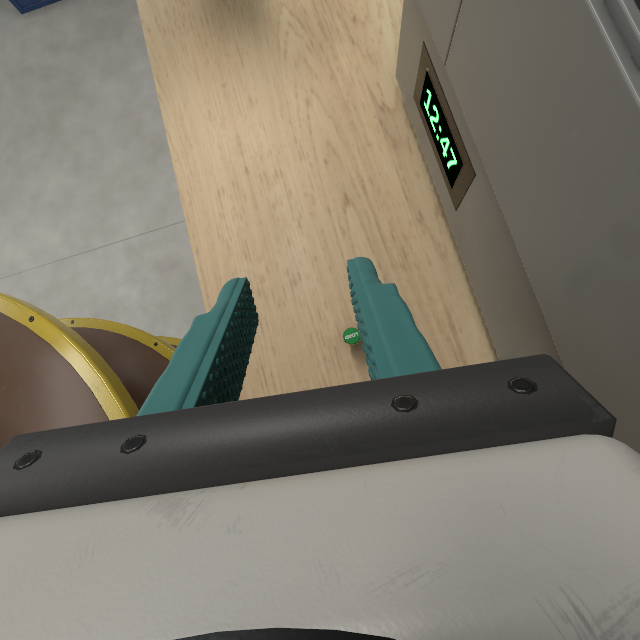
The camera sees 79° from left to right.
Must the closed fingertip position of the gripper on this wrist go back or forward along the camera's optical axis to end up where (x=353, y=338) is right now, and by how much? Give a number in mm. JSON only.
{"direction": "forward", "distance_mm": 127}

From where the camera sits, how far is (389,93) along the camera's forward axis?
0.38m

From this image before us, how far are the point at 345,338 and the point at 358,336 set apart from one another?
0.035 ft

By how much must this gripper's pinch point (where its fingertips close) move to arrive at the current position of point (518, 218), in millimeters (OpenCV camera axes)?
(111, -38, 13)

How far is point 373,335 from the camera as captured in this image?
0.371 feet

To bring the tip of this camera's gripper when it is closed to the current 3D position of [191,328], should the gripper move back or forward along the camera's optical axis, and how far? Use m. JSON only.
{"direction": "back", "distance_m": 0.046}

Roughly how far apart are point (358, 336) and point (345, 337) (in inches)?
0.42

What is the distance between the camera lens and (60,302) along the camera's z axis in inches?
53.42

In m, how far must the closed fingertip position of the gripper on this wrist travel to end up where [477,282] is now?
0.18

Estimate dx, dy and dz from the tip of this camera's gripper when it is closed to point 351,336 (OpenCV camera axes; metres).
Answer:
(0.035, 0.027, 0.127)

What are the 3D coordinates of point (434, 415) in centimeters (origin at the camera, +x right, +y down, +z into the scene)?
(1.9, 1.6, 6.5)

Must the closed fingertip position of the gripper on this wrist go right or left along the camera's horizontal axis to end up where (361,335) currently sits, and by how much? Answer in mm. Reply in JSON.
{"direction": "right", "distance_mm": 24}

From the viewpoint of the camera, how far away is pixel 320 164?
37.6cm

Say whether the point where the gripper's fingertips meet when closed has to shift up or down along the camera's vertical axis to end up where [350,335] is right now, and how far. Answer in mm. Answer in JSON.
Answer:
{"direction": "down", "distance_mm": 27}

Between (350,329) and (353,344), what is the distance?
0.041 feet

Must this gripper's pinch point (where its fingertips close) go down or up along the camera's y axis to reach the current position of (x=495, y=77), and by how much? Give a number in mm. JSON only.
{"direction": "up", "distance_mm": 101}

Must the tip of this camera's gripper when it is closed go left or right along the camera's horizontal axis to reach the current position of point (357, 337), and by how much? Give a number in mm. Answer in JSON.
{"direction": "right", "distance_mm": 39}

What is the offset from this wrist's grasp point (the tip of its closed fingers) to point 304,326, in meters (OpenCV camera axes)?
(-0.005, 0.020, 0.166)

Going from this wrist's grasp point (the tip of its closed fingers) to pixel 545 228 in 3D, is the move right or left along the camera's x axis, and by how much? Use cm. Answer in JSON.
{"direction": "right", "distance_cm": 11.3}

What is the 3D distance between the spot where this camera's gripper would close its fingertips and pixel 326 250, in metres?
0.18
